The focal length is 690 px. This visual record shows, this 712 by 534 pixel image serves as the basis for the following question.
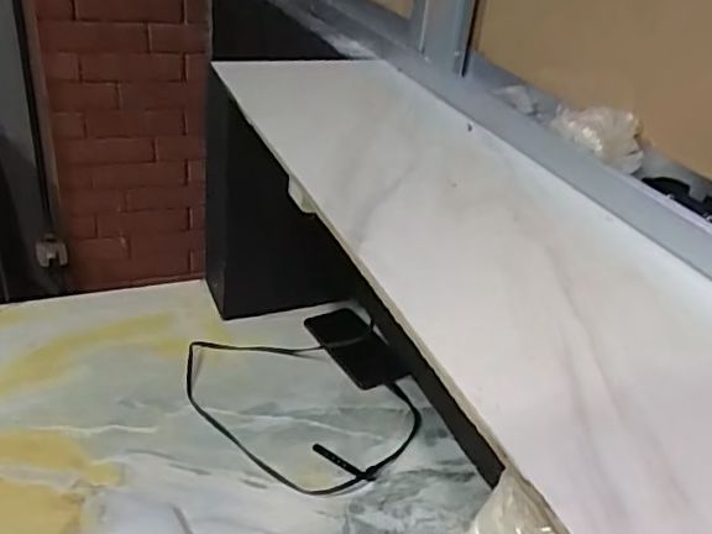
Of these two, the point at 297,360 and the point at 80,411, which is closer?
the point at 80,411

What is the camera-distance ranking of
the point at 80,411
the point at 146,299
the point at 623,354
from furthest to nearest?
the point at 146,299, the point at 80,411, the point at 623,354

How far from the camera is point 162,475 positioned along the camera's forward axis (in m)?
0.70

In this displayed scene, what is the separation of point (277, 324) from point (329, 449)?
22.5cm

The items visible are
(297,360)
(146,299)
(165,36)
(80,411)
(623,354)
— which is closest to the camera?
(623,354)

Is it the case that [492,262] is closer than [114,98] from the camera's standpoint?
Yes

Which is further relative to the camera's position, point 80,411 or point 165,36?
point 165,36

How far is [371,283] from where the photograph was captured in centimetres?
46.7

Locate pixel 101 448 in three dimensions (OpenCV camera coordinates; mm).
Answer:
(-265, 189, 719)

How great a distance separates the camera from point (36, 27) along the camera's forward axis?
4.839ft

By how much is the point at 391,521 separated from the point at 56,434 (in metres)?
0.36

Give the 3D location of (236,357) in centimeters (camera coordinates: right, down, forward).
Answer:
(-15.0, 11.5, 86.9)

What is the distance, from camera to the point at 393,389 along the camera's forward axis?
0.85 metres

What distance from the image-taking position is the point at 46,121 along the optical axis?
5.187ft

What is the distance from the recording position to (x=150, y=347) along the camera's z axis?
0.87 m

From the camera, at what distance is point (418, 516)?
0.69m

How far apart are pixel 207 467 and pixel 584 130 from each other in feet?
1.62

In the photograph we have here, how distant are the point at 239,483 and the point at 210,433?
0.255 feet

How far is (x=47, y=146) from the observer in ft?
5.33

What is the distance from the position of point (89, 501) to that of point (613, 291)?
520mm

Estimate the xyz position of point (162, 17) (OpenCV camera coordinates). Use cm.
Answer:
(-43.7, -56.2, 155.6)

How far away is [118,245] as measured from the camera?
69.71 inches

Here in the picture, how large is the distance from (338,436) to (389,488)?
0.295ft
